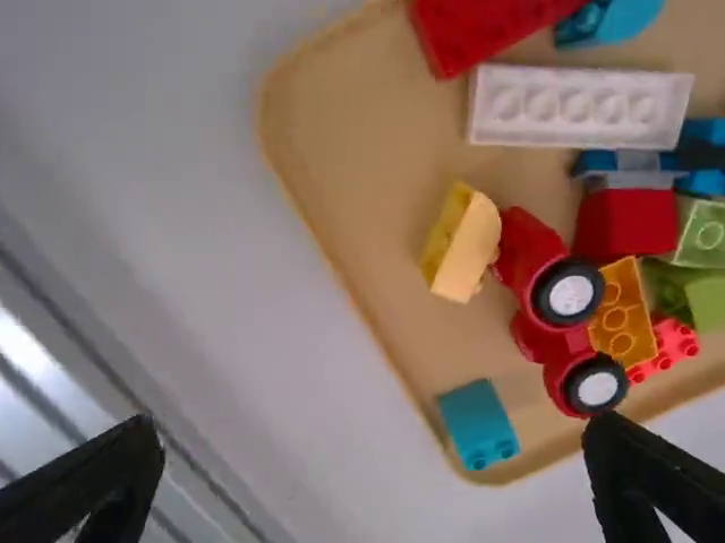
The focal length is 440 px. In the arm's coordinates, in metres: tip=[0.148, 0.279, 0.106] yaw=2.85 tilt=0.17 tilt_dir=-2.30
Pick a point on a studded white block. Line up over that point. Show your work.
Studded white block: at (578, 108)
Spot straight below the gripper: (353, 263)
Gap right in the picture ≈ 0.103 m
Gap up in the picture ≈ 0.074 m
Picture right, in the arm's axes = (cos(yaw), sin(yaw)) = (cos(2.85), sin(2.85)) = (-0.958, 0.287)
Picture up, in the arm's axes = (-sin(yaw), cos(yaw)) = (-0.287, -0.958)
Move = gap right * picture right + gap up * picture up = 0.103 * (-0.958, 0.287) + 0.074 * (-0.287, -0.958) = (-0.120, -0.041) m
Goal = tip + move = (0.148, 0.279) + (-0.120, -0.041) = (0.028, 0.238) m
Distance to move = sqrt((-0.120)^2 + (-0.041)^2) = 0.127 m
Lined up before moving (within 0.02 m)? 0.127 >= 0.02, so no
